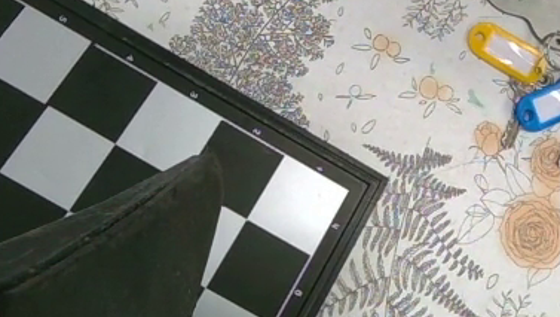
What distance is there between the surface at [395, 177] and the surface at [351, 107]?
1.8 inches.
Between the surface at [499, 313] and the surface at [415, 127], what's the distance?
4.3 inches.
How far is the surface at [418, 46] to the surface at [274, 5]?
3.3 inches.
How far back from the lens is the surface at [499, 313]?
13.1 inches.
